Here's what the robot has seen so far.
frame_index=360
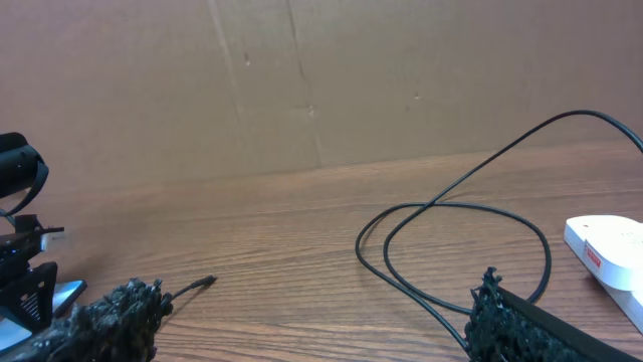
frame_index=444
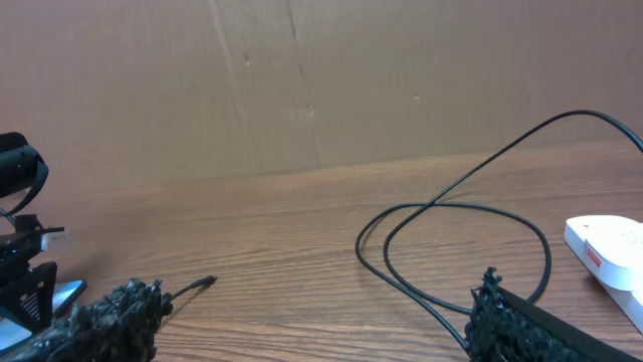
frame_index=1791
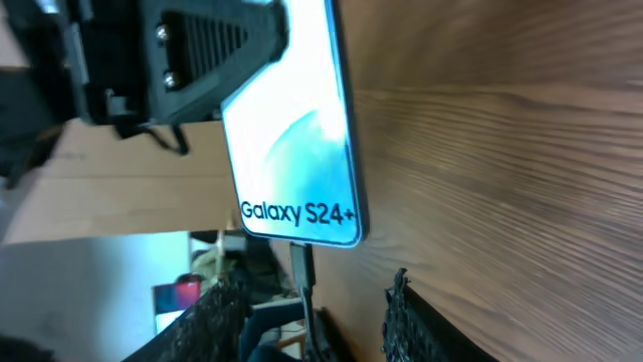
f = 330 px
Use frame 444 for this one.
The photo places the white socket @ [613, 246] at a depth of 27 centimeters.
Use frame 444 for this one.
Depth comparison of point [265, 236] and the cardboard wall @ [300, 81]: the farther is the cardboard wall @ [300, 81].
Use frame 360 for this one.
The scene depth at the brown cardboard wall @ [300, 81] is 59 centimeters.
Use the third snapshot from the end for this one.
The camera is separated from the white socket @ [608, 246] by 27 centimeters.
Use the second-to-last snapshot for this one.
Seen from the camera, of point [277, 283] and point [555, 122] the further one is point [555, 122].
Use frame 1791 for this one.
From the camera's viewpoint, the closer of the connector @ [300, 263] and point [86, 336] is the connector @ [300, 263].
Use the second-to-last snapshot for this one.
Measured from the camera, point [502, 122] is 55 centimeters away.
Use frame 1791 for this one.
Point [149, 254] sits 331 centimeters from the camera.
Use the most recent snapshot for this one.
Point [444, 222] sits 29 centimeters from the camera.
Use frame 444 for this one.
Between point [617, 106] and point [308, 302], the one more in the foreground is point [308, 302].
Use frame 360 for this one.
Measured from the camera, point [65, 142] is 77 centimeters away.
